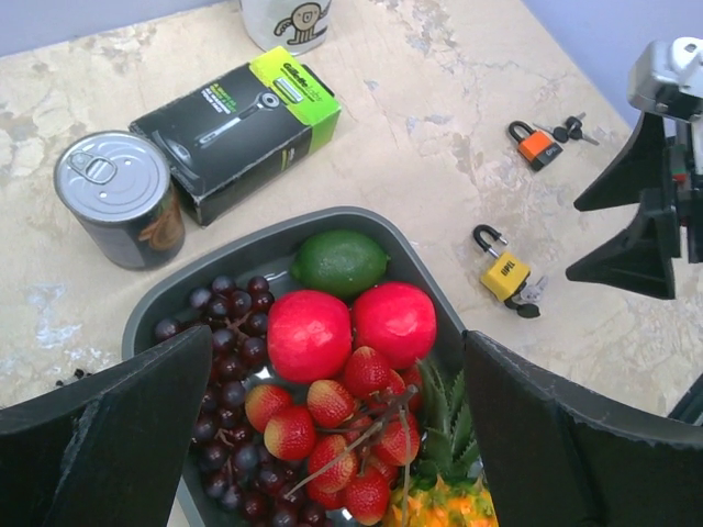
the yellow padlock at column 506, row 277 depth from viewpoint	456 mm.
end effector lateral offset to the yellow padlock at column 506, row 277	168 mm right.
